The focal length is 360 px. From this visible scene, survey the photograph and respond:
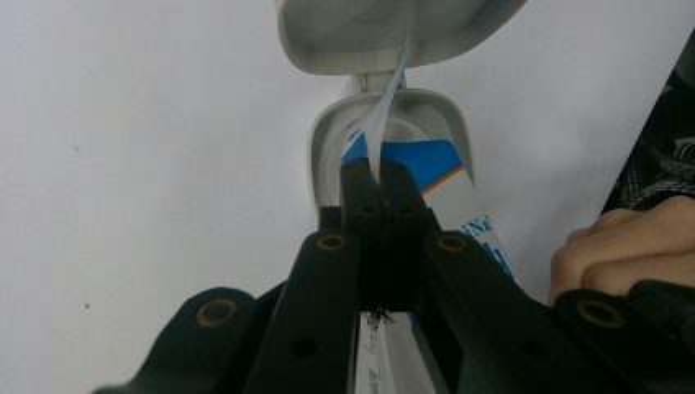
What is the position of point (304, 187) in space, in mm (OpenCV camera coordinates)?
(-32, -7, 259)

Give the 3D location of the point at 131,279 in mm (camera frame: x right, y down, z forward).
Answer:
(-157, 60, 257)

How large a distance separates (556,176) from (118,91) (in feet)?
1.069

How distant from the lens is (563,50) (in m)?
0.264

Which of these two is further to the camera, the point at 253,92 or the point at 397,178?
the point at 253,92

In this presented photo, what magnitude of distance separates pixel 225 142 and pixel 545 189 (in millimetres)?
240

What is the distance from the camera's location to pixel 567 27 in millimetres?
263

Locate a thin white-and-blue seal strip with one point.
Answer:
(387, 99)

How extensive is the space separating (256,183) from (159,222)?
75 mm

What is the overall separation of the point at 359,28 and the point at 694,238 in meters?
0.153

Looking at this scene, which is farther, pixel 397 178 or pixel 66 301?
pixel 66 301

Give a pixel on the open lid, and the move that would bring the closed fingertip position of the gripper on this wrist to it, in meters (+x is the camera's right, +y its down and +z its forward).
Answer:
(394, 32), offset (0.008, -0.071, 0.022)

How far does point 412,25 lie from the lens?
0.436 feet

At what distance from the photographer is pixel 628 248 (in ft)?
0.480

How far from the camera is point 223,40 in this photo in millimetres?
250

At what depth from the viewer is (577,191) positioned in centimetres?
27.1

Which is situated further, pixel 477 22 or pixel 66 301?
pixel 66 301

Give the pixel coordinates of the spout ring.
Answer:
(328,140)

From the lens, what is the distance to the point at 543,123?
0.267m

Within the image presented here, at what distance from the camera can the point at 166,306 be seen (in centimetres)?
25.9
